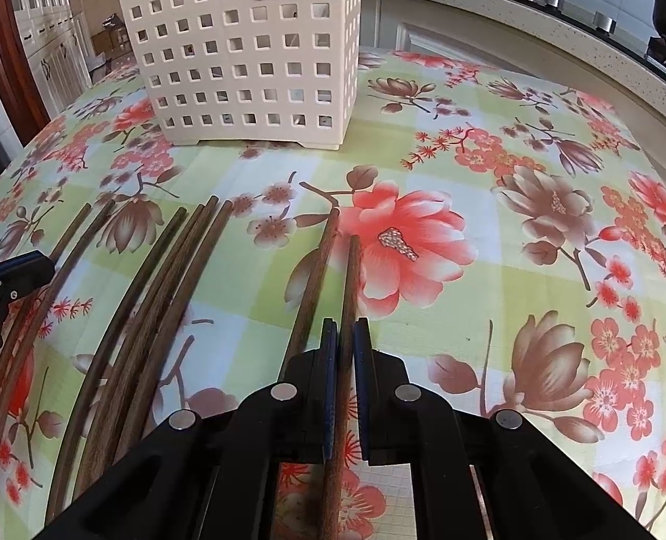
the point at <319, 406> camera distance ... 72 millimeters
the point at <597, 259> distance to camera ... 153 millimeters
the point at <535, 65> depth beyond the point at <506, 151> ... 130 millimeters
